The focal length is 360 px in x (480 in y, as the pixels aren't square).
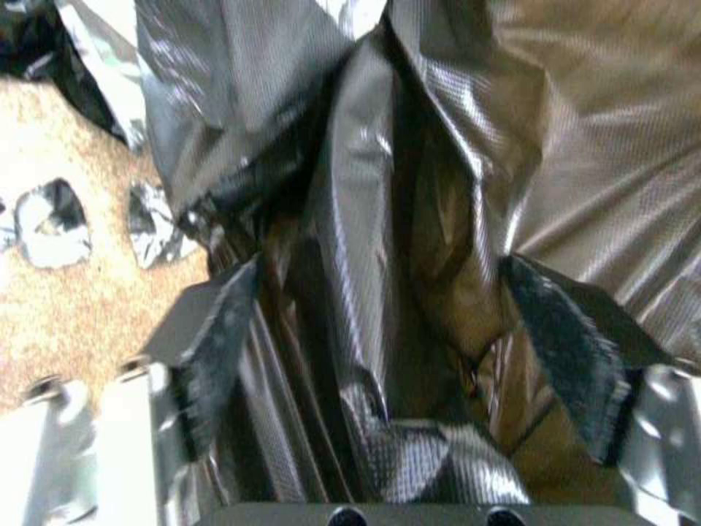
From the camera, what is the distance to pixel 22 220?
11.14 inches

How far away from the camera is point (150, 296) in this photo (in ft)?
1.009

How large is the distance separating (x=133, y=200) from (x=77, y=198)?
0.042 metres

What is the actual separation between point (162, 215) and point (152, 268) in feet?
0.124

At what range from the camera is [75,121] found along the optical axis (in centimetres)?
31.8

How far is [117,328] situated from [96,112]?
0.132 metres

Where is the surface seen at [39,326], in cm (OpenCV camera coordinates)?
(-23.8, 3.6, 27.2)

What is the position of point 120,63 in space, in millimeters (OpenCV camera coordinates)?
(-170, -112, 264)

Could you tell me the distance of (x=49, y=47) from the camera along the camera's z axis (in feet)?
0.924

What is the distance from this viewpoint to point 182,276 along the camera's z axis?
323mm

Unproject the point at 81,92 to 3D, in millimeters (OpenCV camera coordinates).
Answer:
(-216, -104, 286)

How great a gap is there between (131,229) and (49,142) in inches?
3.50

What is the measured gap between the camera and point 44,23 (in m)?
0.265

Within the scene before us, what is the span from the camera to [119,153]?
1.071 ft

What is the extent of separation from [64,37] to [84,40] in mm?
37

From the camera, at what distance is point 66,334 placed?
27.7 cm

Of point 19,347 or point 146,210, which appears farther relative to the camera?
point 146,210

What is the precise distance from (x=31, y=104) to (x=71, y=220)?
9.1 cm

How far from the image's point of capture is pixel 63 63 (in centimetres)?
28.5
